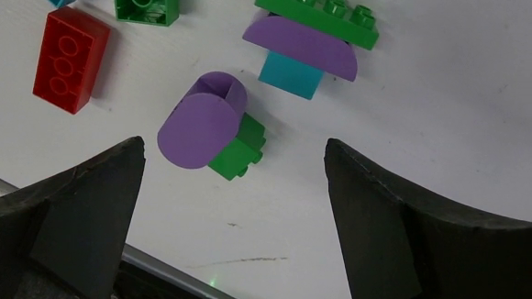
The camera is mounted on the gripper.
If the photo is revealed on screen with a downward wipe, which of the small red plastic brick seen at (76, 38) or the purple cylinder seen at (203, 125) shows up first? The small red plastic brick.
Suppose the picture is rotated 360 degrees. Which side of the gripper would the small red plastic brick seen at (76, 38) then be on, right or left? Left.
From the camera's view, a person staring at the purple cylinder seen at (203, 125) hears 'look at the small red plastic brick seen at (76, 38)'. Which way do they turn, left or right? Left.
